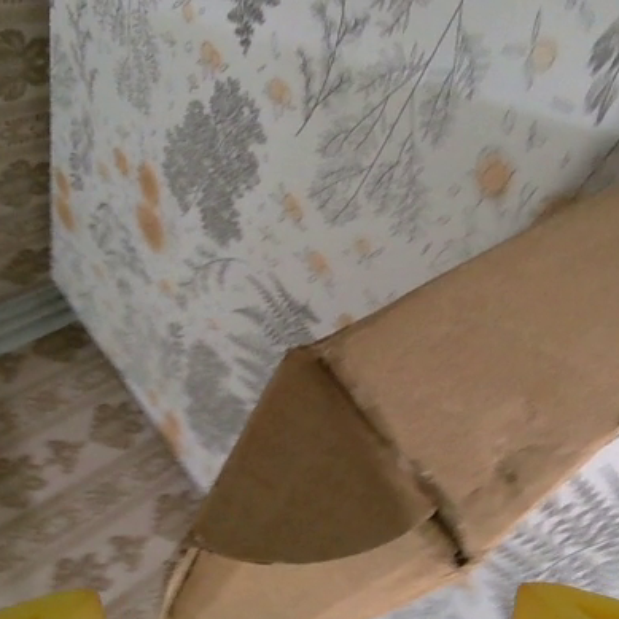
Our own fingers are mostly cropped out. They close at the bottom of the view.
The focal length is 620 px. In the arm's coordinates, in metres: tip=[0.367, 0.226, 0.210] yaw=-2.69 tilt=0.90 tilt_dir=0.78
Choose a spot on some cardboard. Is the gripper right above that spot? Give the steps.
Cardboard: pixel (401, 441)
Where the gripper would land: (475, 484)
Error right in the image ≈ -0.014 m
Error up in the image ≈ 0.003 m
Image right, in the arm's axes = (cos(yaw), sin(yaw)) = (cos(-2.69), sin(-2.69)) = (-0.900, -0.436)
Image up, in the arm's axes = (-sin(yaw), cos(yaw)) = (0.436, -0.900)
Move = error right × image right + error up × image up = -0.014 × (-0.900, -0.436) + 0.003 × (0.436, -0.900) = (0.014, 0.003) m
New position = tip + move = (0.367, 0.226) + (0.014, 0.003) = (0.381, 0.229) m
Length of the move = √(0.014² + 0.003²) = 0.014 m
Lined up (within 0.02 m)? 0.014 < 0.02, so yes
